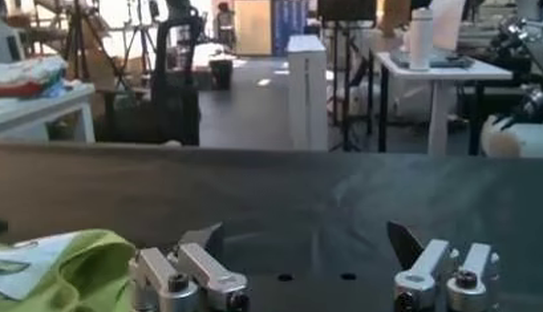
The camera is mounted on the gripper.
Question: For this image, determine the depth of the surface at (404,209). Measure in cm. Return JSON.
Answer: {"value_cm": 52}

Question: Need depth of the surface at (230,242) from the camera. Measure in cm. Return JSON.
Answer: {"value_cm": 46}

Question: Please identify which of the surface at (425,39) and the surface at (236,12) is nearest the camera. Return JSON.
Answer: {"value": "surface at (425,39)"}

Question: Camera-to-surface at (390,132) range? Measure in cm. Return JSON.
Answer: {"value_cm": 337}

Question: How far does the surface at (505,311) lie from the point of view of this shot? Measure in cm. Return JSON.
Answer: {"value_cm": 35}

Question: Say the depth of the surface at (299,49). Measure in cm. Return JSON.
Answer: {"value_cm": 132}

